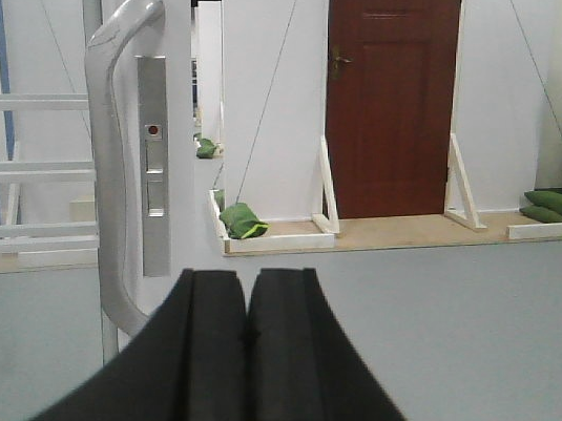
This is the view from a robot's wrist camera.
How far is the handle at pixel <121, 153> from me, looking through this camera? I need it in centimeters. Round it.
Close to 43 cm.
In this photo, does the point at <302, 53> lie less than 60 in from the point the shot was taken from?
no
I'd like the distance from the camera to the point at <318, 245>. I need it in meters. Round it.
Around 2.94 m.
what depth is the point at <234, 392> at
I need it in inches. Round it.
About 3 in.
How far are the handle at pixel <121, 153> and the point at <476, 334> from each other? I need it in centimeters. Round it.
roughly 195 cm
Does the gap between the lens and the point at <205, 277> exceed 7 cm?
yes
